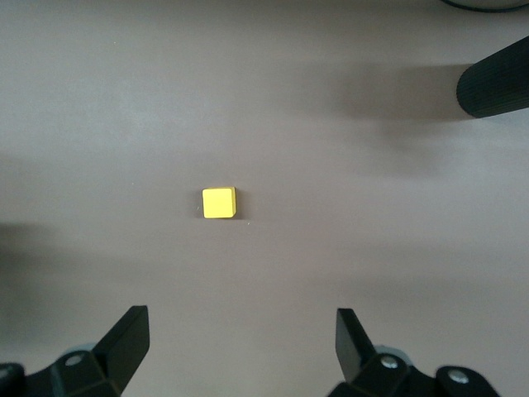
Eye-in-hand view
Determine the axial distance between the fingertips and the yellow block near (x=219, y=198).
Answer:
approximately 38.5 cm
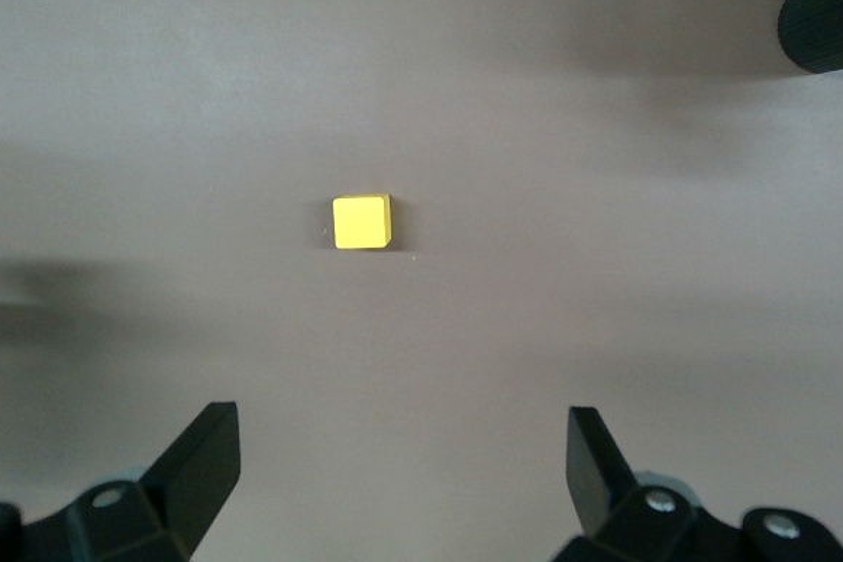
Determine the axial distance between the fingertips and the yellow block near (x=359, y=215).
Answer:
approximately 38.5 cm
